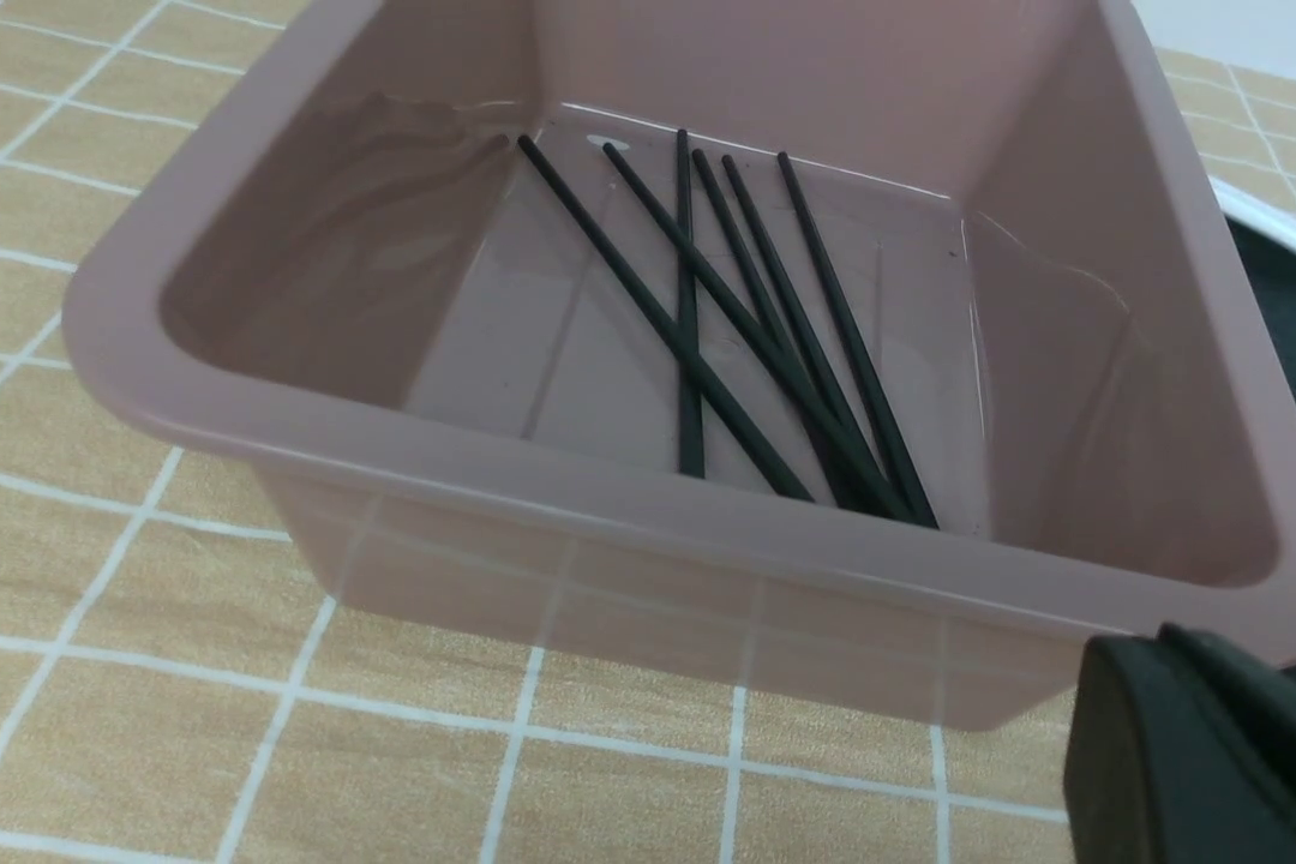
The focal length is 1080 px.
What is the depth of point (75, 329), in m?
0.167
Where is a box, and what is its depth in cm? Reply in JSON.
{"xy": [1176, 301], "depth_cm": 26.1}
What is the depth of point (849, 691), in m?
0.243
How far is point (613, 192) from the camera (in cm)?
38.0
